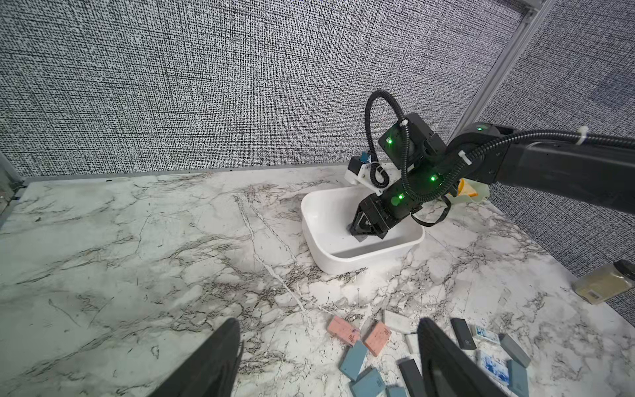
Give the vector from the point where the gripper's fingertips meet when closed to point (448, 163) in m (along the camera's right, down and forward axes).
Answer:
(0.161, -0.097, 0.194)

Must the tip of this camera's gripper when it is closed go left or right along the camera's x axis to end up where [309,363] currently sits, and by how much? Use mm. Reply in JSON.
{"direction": "left", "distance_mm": 21}

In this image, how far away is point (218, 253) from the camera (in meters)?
0.378

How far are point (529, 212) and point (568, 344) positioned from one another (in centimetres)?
38.2

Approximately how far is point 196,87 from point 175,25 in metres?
0.093

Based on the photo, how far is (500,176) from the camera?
0.904 ft

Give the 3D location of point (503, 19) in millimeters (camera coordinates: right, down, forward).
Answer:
(502, -482, 625)

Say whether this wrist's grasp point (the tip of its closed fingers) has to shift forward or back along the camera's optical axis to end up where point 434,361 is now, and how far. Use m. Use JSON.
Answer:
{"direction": "back", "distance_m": 0.017}

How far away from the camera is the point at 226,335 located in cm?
8.2

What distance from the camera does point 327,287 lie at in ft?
1.252

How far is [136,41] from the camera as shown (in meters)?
0.370

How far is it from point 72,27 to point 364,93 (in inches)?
21.80

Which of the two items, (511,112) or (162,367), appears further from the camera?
(511,112)

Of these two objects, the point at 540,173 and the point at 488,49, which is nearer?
the point at 540,173

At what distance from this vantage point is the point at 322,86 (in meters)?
0.541

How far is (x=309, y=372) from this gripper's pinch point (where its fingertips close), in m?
0.256

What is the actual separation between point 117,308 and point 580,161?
573 mm

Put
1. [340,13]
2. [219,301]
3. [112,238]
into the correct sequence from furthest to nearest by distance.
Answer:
[340,13]
[112,238]
[219,301]

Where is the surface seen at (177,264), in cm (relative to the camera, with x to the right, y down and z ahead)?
(-23.2, 9.3, 34.9)

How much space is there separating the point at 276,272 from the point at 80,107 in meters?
0.439

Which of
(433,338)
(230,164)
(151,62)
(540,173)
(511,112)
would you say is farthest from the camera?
(511,112)

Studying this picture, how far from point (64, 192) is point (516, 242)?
1002 millimetres

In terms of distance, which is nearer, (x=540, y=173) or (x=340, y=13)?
(x=540, y=173)

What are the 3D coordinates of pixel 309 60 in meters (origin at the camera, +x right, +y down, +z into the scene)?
(-0.035, -0.294, 0.494)

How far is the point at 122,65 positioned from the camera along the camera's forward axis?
38.0 cm

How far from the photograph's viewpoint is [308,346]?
0.315 meters

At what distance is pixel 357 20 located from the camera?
482 millimetres
